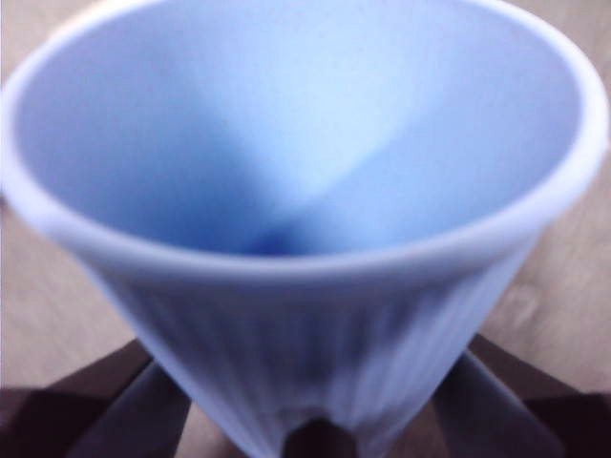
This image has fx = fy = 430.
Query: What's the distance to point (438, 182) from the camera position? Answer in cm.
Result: 9.7
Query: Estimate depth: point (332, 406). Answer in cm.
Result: 7.1
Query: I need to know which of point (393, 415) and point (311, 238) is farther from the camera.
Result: point (311, 238)
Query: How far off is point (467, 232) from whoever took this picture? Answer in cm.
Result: 4.9
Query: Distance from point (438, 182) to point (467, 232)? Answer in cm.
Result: 5.1
